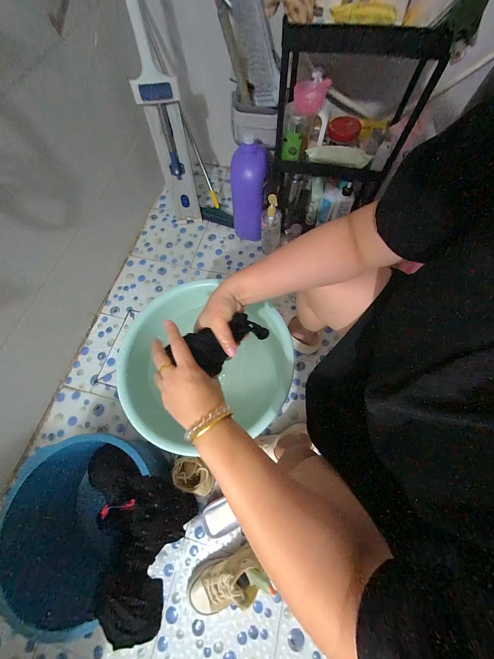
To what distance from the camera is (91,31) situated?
1.929 ft

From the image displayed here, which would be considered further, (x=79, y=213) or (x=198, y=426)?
(x=79, y=213)

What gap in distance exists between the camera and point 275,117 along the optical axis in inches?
29.58

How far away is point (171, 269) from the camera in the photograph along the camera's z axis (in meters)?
0.96

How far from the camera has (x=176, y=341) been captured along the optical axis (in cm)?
28.1

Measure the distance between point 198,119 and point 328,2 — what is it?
0.67 meters

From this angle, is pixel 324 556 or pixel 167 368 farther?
pixel 167 368

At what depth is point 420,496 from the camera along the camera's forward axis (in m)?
0.26

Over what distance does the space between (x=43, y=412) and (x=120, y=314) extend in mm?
430

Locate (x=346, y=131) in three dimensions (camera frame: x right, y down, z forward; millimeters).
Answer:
(329, -656, 725)

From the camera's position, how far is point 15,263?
2.229ft

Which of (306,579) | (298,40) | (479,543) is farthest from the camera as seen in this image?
(298,40)

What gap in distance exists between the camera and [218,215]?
0.99m

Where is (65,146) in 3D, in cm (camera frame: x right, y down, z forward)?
(-64.4, -64.8, 77.8)

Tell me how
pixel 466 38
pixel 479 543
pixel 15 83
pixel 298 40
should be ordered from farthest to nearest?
1. pixel 15 83
2. pixel 298 40
3. pixel 466 38
4. pixel 479 543

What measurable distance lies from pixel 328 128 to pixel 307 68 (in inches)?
6.01

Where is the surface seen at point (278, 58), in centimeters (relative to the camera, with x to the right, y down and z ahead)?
(9.4, -81.7, 66.0)

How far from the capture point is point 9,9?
1.828ft

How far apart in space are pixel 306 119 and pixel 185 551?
1309 mm

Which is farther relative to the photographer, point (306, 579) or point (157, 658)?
point (157, 658)

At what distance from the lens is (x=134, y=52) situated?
62.9cm

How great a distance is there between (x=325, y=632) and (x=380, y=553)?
86 millimetres

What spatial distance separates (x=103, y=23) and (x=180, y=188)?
16.35 inches
